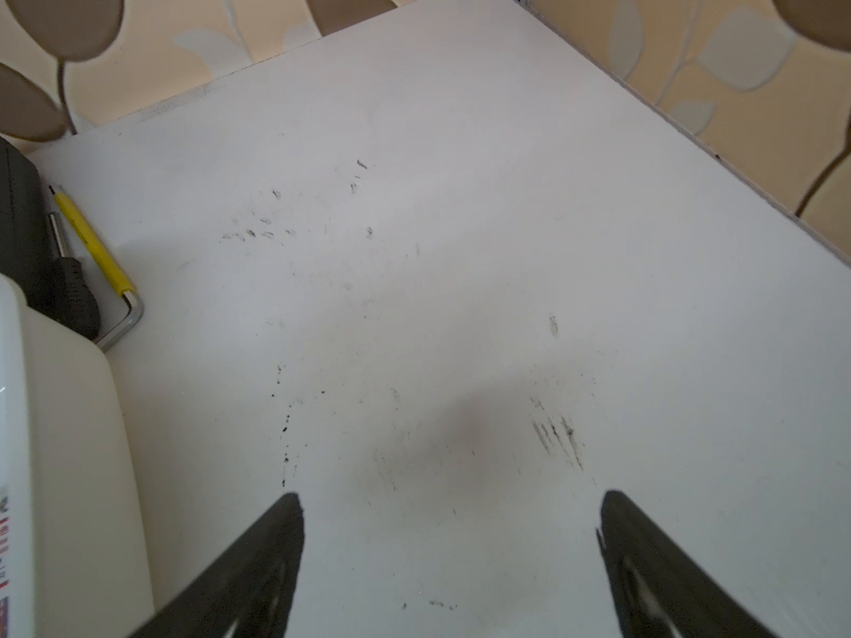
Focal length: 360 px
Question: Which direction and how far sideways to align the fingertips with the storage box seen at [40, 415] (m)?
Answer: For the storage box seen at [40, 415]: 0.172 m to the left.

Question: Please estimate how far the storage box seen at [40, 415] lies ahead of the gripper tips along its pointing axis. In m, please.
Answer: Estimated 0.052 m.

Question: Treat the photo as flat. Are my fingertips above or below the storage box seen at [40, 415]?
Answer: The fingertips appear below the storage box seen at [40, 415] in the photo.

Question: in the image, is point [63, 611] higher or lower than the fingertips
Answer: Point [63, 611] is lower in the image.

